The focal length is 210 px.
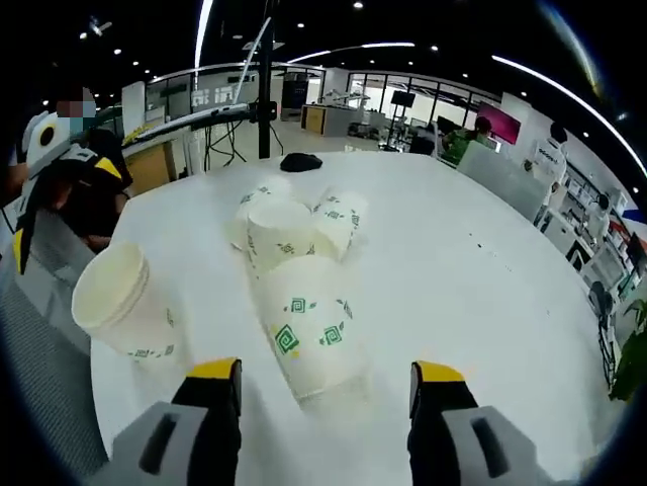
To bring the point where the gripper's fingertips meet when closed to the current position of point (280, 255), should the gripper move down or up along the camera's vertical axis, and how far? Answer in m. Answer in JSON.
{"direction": "up", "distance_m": 0.059}

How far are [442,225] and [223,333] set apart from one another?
399mm

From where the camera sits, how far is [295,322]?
0.440ft

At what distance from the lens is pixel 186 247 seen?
243 millimetres

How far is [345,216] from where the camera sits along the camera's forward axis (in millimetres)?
226

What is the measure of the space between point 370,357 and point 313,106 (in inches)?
198.03

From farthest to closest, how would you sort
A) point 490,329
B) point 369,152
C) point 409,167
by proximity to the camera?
point 369,152
point 409,167
point 490,329

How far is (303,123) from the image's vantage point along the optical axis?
4244 mm

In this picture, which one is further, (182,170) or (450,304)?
(182,170)

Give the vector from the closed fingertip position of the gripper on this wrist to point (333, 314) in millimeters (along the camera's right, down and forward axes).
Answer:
(-6, -21, 6)

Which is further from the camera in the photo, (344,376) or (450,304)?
(450,304)

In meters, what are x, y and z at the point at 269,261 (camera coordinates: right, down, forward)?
(-0.045, 0.001, 0.170)

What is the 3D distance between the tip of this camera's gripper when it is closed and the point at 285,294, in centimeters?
5.3

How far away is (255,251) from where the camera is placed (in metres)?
0.176

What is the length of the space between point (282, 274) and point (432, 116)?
5.252m

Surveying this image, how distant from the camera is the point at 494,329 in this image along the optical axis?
0.199m

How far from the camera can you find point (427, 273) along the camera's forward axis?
0.259 metres

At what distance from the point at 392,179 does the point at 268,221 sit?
44.2 centimetres

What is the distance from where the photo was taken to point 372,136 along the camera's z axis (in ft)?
13.537

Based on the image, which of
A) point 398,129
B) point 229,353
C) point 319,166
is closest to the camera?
point 229,353

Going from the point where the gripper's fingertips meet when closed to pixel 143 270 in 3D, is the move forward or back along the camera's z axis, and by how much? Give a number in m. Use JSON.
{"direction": "back", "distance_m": 0.030}

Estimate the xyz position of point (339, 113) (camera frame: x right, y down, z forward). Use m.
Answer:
(0.314, -3.125, 3.751)

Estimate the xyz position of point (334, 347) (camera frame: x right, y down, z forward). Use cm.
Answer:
(0.6, 5.3, 12.2)

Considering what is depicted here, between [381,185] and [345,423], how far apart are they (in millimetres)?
457

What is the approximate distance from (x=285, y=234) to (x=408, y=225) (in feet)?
0.841

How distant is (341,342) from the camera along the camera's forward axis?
0.124m

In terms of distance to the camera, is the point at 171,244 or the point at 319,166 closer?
the point at 171,244
